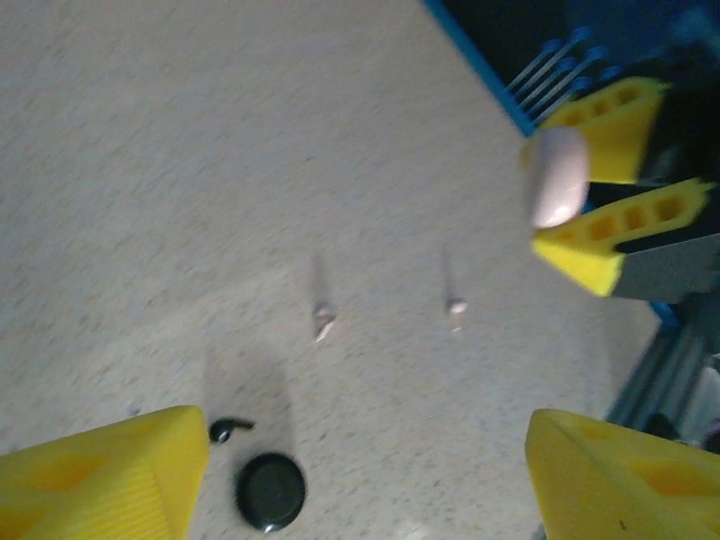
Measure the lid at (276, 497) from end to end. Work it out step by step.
Actual span ≈ 4.9 cm
Edge pixels: (245, 465), (296, 517)
Span in pixels = √((296 - 245)² + (517 - 465)²) = 73 px
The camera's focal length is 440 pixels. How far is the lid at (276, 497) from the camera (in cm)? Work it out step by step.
Distance = focal length × actual span / span in pixels = 440 × 4.9 / 73 = 29.5 cm
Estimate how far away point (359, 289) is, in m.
0.417
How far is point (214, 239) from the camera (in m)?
0.369
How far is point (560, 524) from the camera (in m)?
0.080
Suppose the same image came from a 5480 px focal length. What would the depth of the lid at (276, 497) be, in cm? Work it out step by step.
Distance = focal length × actual span / span in pixels = 5480 × 4.9 / 73 = 367.8 cm
